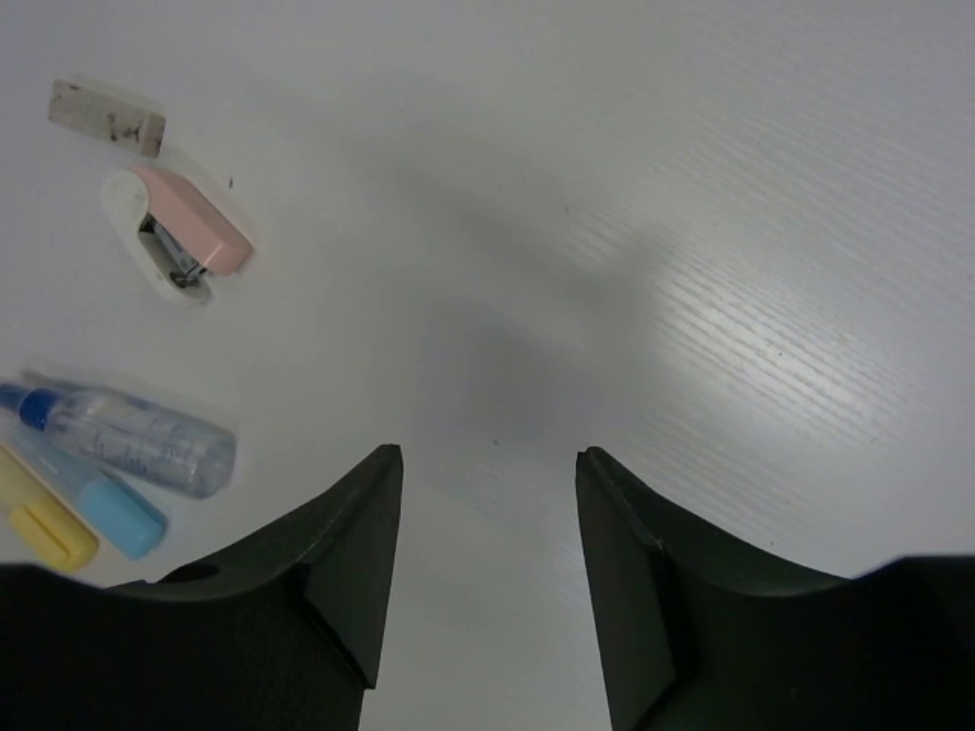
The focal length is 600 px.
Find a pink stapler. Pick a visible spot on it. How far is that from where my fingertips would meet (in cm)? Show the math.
Where the fingertips would meet: at (487, 460), depth ≈ 14.9 cm
Pink stapler: at (180, 239), depth ≈ 26.6 cm
Forward = object depth - fingertip depth = 26.6 - 14.9 = 11.7 cm
Right of the fingertips ≈ -14.0 cm
Down from the fingertips ≈ -8.1 cm
Straight-line distance = sqrt(forward^2 + right^2 + down^2) = sqrt(11.7^2 + (-14.0)^2 + (-8.1)^2) = 20.0 cm
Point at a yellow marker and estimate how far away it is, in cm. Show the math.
Position in the image: (41, 521)
Opposite edges: (16, 532), (51, 497)
Size in pixels = sqrt((51 - 16)^2 + (532 - 497)^2) = 49 px
Real size ≈ 2.5 cm
Depth = focal length * real size / size in pixels = 600 * 2.5 / 49 = 30.6 cm
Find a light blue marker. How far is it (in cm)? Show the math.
Position in the image: (113, 509)
Opposite edges: (18, 425), (156, 545)
Size in pixels = sqrt((156 - 18)^2 + (545 - 425)^2) = 183 px
Real size ≈ 9.9 cm
Depth = focal length * real size / size in pixels = 600 * 9.9 / 183 = 32.5 cm
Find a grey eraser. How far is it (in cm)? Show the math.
Position in the image: (102, 114)
Opposite edges: (99, 137), (114, 94)
Size in pixels = sqrt((114 - 99)^2 + (137 - 94)^2) = 46 px
Real size ≈ 2.2 cm
Depth = focal length * real size / size in pixels = 600 * 2.2 / 46 = 28.7 cm
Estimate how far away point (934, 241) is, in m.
0.23
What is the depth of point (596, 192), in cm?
25.1
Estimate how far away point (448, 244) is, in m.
0.27
